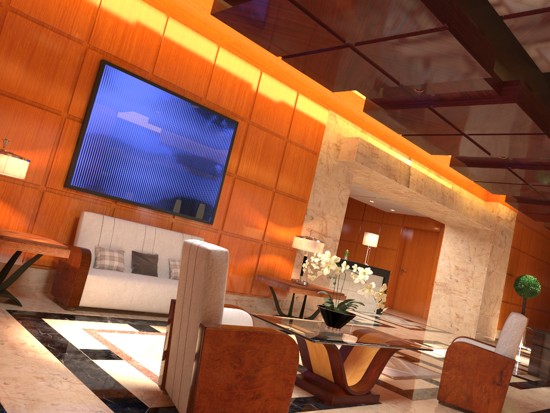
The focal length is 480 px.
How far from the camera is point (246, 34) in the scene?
5389 millimetres

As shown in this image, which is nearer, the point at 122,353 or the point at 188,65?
the point at 122,353

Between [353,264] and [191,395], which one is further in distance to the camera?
[353,264]

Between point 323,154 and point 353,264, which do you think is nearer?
point 323,154

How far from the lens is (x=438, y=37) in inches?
176

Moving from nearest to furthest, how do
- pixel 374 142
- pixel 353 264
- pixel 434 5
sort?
pixel 434 5 < pixel 374 142 < pixel 353 264

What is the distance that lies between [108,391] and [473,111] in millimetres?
5233

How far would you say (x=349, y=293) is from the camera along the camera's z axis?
11369mm

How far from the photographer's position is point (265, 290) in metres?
7.20

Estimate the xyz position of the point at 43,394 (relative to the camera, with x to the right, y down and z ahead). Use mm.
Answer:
(-1218, 1089, 2507)

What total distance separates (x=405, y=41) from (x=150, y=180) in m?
3.25

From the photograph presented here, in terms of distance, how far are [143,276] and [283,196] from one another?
2.81 metres

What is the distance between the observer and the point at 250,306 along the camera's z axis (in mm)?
7081

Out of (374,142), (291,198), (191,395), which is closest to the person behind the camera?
(191,395)

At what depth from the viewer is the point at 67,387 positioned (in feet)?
8.75

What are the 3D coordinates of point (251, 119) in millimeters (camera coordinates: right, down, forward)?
(-340, -971, 6774)

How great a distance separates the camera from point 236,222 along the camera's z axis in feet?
22.1

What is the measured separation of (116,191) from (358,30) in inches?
124

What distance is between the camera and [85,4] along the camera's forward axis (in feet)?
16.7

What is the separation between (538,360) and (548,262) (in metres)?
9.96

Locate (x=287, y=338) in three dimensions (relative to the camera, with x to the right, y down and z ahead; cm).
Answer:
(6, 80, 252)

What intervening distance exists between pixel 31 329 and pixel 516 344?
4.05 m

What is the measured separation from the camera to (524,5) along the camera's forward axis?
368 centimetres
